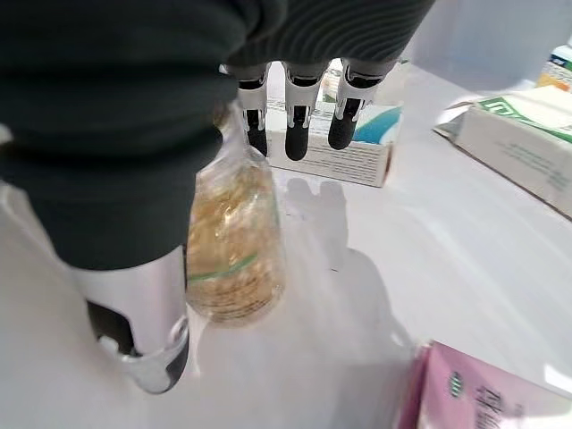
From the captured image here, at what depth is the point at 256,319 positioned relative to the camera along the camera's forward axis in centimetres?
13.6

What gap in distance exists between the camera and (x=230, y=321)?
133mm

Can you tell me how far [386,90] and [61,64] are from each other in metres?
0.248

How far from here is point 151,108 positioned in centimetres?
4.4

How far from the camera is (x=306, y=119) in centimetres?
14.7

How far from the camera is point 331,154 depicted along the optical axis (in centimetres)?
19.1

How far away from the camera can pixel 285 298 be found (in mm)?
143

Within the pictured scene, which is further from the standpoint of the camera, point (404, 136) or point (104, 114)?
point (404, 136)

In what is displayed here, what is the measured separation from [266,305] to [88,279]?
0.297ft

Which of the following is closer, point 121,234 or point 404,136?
point 121,234

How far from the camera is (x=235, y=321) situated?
0.133m

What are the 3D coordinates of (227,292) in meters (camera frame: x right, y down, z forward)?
(-0.024, 0.034, 0.124)

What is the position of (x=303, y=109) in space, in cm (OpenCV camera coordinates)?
(1.1, -5.4, 13.9)

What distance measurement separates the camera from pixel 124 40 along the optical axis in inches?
1.55

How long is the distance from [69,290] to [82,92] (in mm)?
169

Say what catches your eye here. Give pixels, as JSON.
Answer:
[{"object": "pink box", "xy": [483, 397]}]

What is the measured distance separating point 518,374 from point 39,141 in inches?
6.54

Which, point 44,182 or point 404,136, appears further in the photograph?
point 404,136
